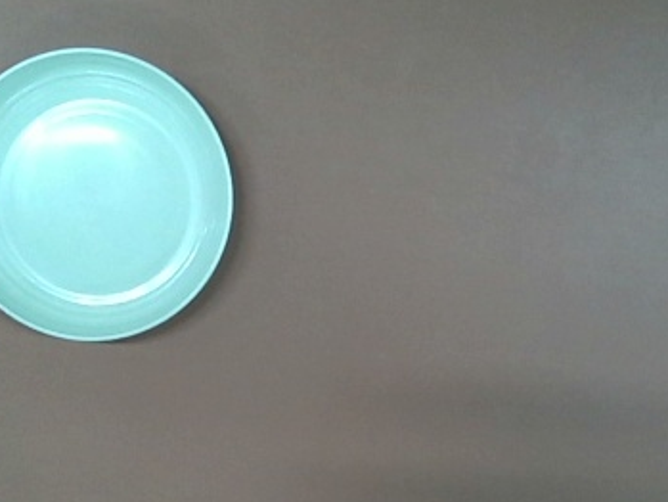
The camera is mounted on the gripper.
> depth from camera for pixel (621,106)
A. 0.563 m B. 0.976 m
A
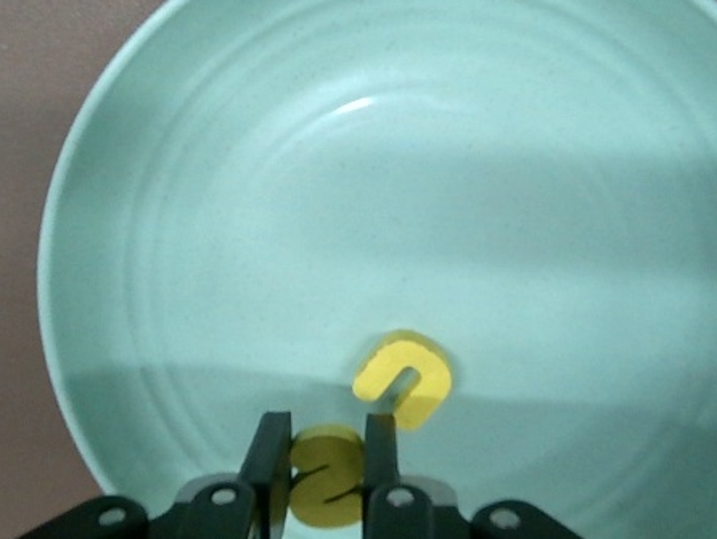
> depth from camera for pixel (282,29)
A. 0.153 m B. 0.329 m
A
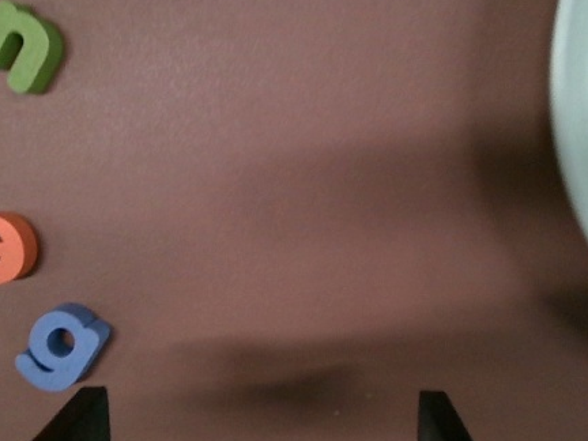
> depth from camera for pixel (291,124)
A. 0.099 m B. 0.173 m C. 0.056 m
B
